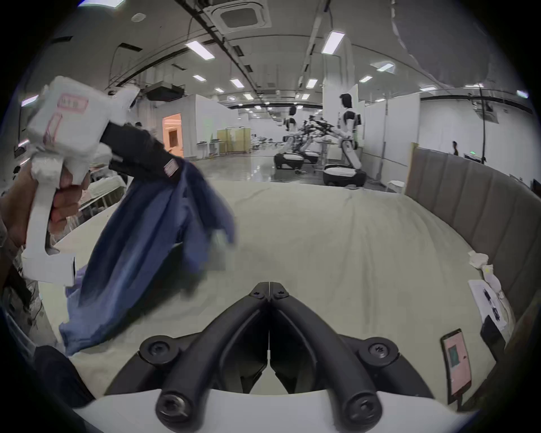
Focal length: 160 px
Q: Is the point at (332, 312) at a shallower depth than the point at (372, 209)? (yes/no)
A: yes
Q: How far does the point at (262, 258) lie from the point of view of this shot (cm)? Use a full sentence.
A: The camera sees the point at (262, 258) at a depth of 37.2cm.
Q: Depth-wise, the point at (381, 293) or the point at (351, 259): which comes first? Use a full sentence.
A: Of the point at (381, 293) and the point at (351, 259), the shallower in depth is the point at (381, 293).
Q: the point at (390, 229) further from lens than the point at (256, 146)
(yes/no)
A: no
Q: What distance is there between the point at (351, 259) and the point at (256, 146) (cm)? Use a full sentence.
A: The point at (351, 259) and the point at (256, 146) sit about 767.4cm from each other.
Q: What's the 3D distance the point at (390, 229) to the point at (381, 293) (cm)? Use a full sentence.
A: The actual distance between the point at (390, 229) and the point at (381, 293) is close to 32.2cm.
